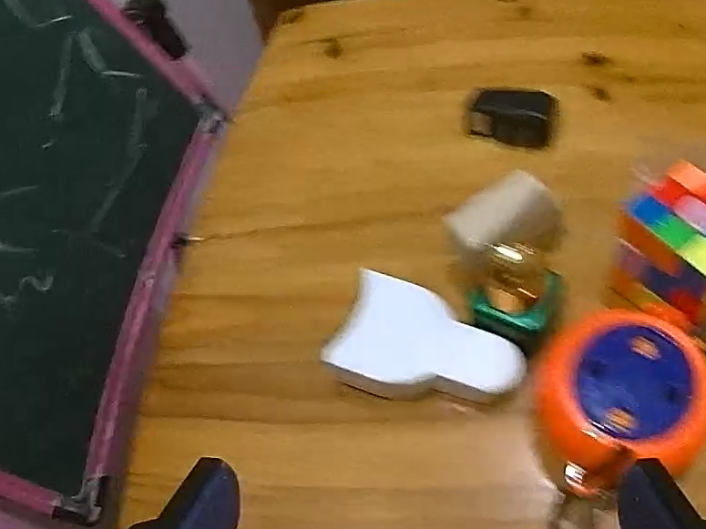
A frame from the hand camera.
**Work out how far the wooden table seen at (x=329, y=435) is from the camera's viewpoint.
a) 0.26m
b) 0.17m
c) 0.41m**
a

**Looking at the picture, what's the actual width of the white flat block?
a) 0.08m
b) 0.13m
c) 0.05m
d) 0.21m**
c

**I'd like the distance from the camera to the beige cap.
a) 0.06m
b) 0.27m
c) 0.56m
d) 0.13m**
b

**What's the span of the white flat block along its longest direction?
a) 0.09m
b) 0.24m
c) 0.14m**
a

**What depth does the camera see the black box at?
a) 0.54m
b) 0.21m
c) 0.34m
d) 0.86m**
c

